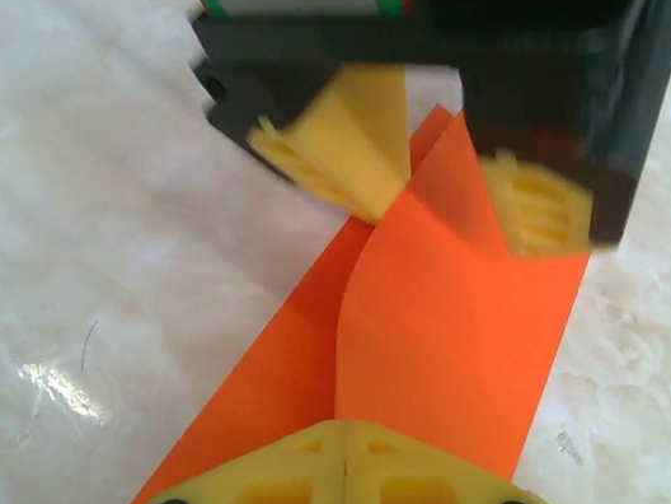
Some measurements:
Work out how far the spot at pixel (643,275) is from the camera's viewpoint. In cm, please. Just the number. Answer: 23.7
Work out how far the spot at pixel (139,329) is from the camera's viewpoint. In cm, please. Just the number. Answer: 14.3
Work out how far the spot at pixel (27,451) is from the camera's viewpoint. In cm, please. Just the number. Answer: 12.4
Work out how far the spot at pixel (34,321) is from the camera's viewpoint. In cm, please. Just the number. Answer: 13.4
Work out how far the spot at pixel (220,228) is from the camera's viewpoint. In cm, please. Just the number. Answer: 16.3
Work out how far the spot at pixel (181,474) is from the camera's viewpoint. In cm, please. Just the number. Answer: 13.5
